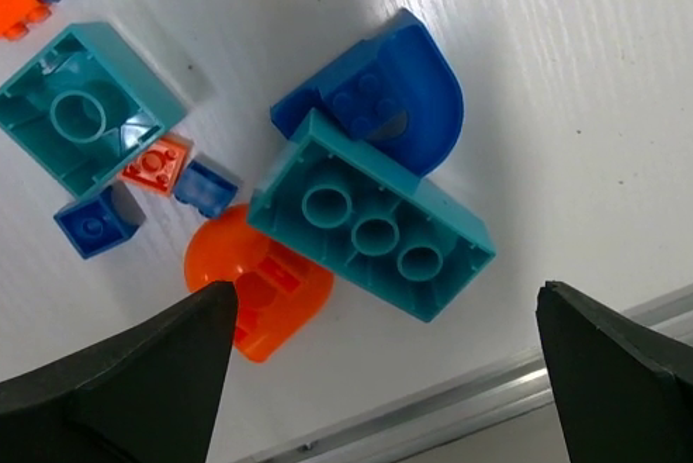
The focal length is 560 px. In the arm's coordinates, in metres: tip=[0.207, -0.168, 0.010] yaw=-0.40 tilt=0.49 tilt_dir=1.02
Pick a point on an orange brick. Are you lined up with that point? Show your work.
Orange brick: pixel (4, 9)
Where the gripper would land: (381, 284)
Error right in the picture ≈ -0.093 m
Error up in the picture ≈ 0.074 m
Picture right, in the arm's axes = (cos(yaw), sin(yaw)) = (cos(-0.40), sin(-0.40)) = (0.921, -0.389)
Picture up, in the arm's axes = (-sin(yaw), cos(yaw)) = (0.389, 0.921)
Move = error right × picture right + error up × picture up = -0.093 × (0.921, -0.389) + 0.074 × (0.389, 0.921) = (-0.057, 0.104) m
New position = tip + move = (0.207, -0.168) + (-0.057, 0.104) = (0.150, -0.064) m
Length of the move = √((-0.057)² + 0.104²) = 0.119 m
Lined up (within 0.02 m)? 0.119 ≥ 0.02, so no
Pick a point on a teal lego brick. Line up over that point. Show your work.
Teal lego brick: pixel (335, 200)
Where the gripper would land: (381, 284)
Error right in the picture ≈ -0.012 m
Error up in the picture ≈ 0.025 m
Picture right, in the arm's axes = (cos(yaw), sin(yaw)) = (cos(-0.40), sin(-0.40)) = (0.921, -0.389)
Picture up, in the arm's axes = (-sin(yaw), cos(yaw)) = (0.389, 0.921)
Move = error right × picture right + error up × picture up = -0.012 × (0.921, -0.389) + 0.025 × (0.389, 0.921) = (-0.001, 0.028) m
New position = tip + move = (0.207, -0.168) + (-0.001, 0.028) = (0.206, -0.140) m
Length of the move = √((-0.001)² + 0.028²) = 0.028 m
Lined up before moving (within 0.02 m)? 0.028 ≥ 0.02, so no
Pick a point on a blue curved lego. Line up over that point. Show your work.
Blue curved lego: pixel (391, 90)
Where the gripper would land: (381, 284)
Error right in the picture ≈ 0.003 m
Error up in the picture ≈ 0.054 m
Picture right, in the arm's axes = (cos(yaw), sin(yaw)) = (cos(-0.40), sin(-0.40)) = (0.921, -0.389)
Picture up, in the arm's axes = (-sin(yaw), cos(yaw)) = (0.389, 0.921)
Move = error right × picture right + error up × picture up = 0.003 × (0.921, -0.389) + 0.054 × (0.389, 0.921) = (0.024, 0.049) m
New position = tip + move = (0.207, -0.168) + (0.024, 0.049) = (0.231, -0.119) m
Length of the move = √(0.024² + 0.049²) = 0.055 m
Lined up before moving (within 0.02 m)? 0.055 ≥ 0.02, so no
